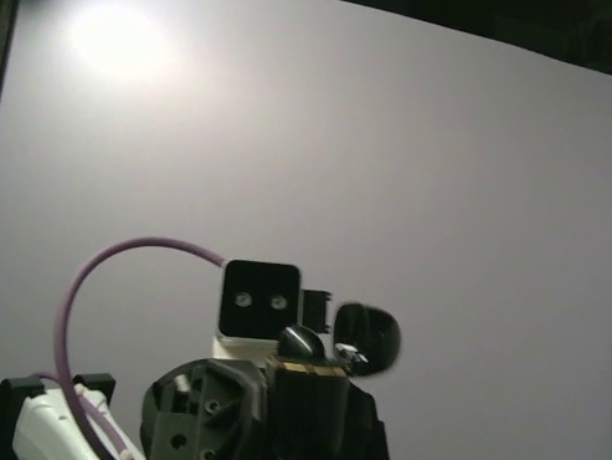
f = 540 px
Prompt: Is the surface at (209, 195) more than 20 inches from where the picture was taken? True or false?
Response: true

Prompt: What is the distance between the camera and the surface at (137, 154)?
Response: 27.8 inches

Prompt: Tell me how far into the scene the surface at (555, 342) sits, measured from the camera.
Response: 32.0 inches

Prompt: From where this photo was taken, how far away is the surface at (442, 239)?
Response: 30.7 inches

Prompt: How far back from the lens is the surface at (152, 346)?
Response: 28.1 inches

Prompt: Depth to the surface at (376, 265), please.
Response: 30.0 inches

